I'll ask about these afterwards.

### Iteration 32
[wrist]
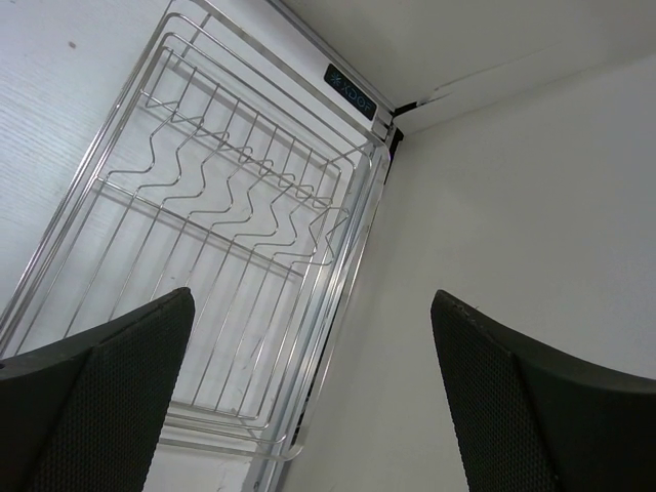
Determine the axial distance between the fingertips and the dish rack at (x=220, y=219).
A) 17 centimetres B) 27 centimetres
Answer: B)

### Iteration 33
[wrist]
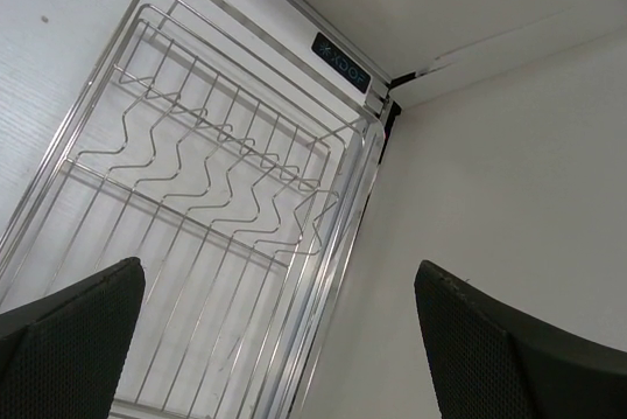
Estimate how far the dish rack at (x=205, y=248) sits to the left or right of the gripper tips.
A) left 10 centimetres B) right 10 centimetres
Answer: A)
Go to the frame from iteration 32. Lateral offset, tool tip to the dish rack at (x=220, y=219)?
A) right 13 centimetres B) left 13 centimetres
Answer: B)
